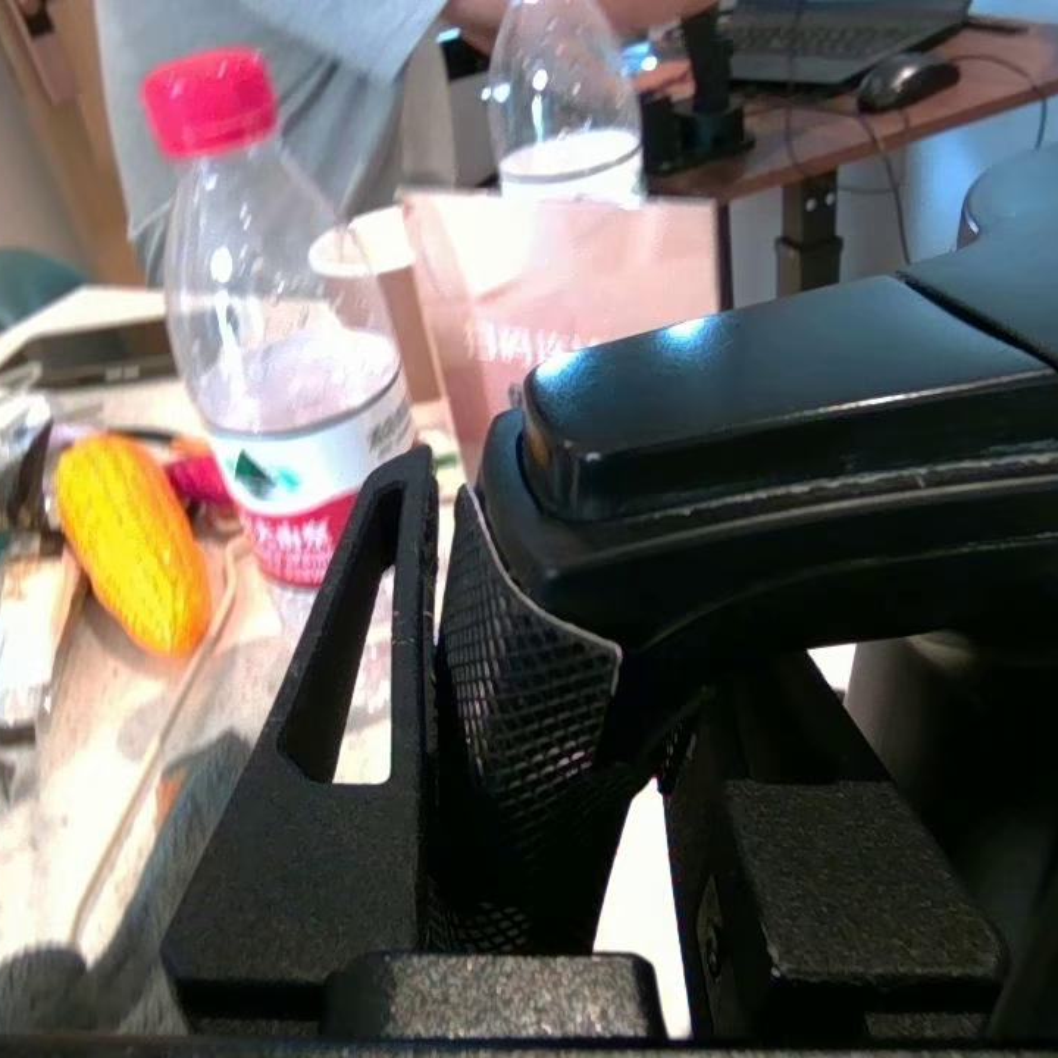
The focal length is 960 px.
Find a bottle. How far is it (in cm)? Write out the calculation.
Position in the image: (565, 105)
Endpoints: (488, 101), (638, 101)
Apparent size = 638 - 488 = 150 px
Actual size ≈ 6.4 cm
Distance = focal length · actual size / apparent size = 960 · 6.4 / 150 = 41.0 cm
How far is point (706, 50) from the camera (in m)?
0.900
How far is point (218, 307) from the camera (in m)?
0.262
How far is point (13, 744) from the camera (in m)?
0.338
